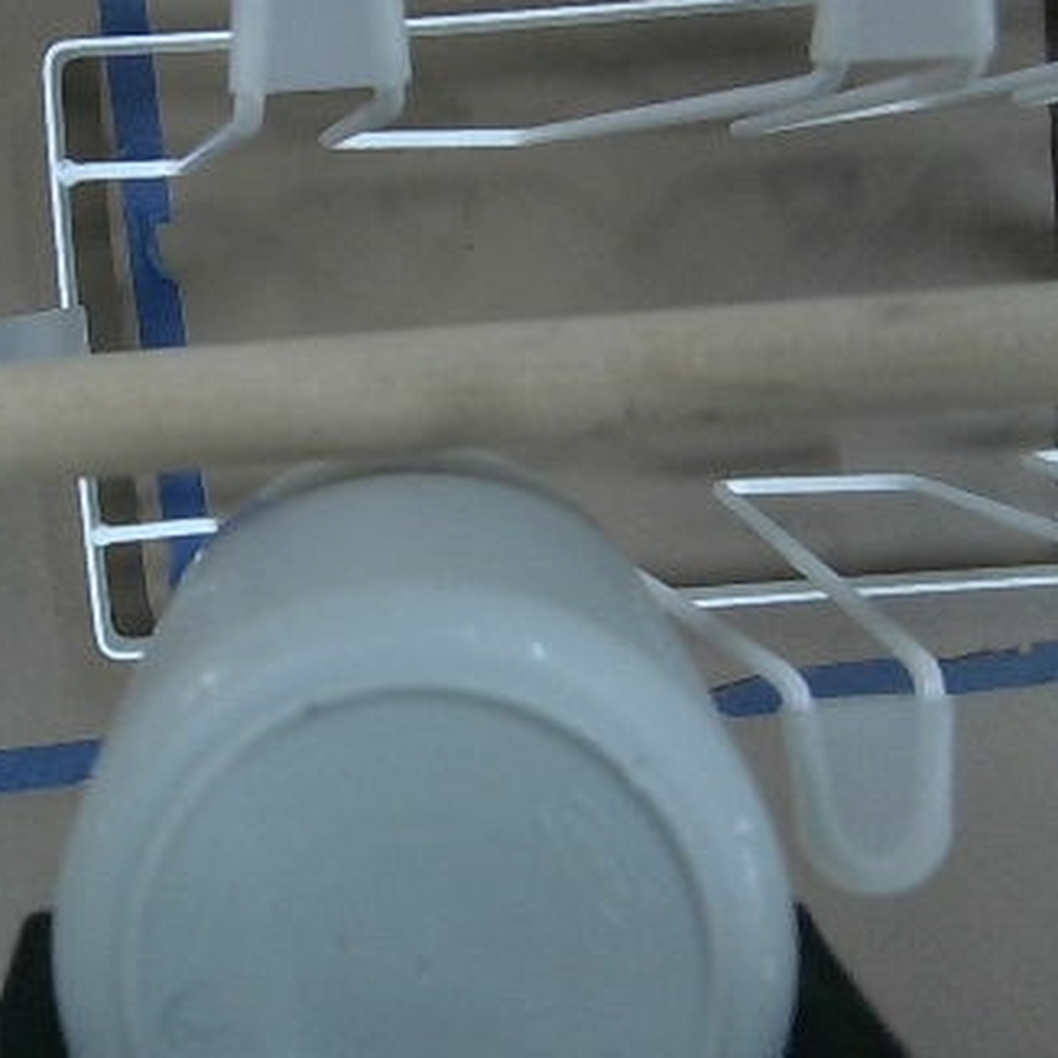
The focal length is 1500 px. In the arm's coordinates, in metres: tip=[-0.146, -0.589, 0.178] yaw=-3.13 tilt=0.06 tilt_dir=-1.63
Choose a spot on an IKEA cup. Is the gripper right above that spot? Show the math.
IKEA cup: pixel (423, 861)
Where the gripper would land: (412, 989)
Offset right in the picture ≈ -0.001 m
Offset up in the picture ≈ 0.021 m
Picture right, in the arm's axes = (cos(yaw), sin(yaw)) = (cos(-3.13), sin(-3.13)) = (-1.000, -0.012)
Picture up, in the arm's axes = (-sin(yaw), cos(yaw)) = (0.012, -1.000)
Move = offset right × picture right + offset up × picture up = -0.001 × (-1.000, -0.012) + 0.021 × (0.012, -1.000) = (0.001, -0.021) m
Goal = tip + move = (-0.146, -0.589) + (0.001, -0.021) = (-0.145, -0.610) m
Distance to move = √(0.001² + (-0.021)²) = 0.021 m
Lined up (within 0.02 m)? 0.021 ≥ 0.02, so no
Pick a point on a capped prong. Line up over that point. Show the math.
Capped prong: pixel (864, 793)
Where the gripper would land: (412, 989)
Offset right in the picture ≈ 0.056 m
Offset up in the picture ≈ 0.013 m
Picture right, in the arm's axes = (cos(yaw), sin(yaw)) = (cos(-3.13), sin(-3.13)) = (-1.000, -0.012)
Picture up, in the arm's axes = (-sin(yaw), cos(yaw)) = (0.012, -1.000)
Move = offset right × picture right + offset up × picture up = 0.056 × (-1.000, -0.012) + 0.013 × (0.012, -1.000) = (-0.056, -0.014) m
Goal = tip + move = (-0.146, -0.589) + (-0.056, -0.014) = (-0.202, -0.603) m
Distance to move = √((-0.056)² + (-0.014)²) = 0.058 m
Already lined up (within 0.02 m)? 0.058 ≥ 0.02, so no
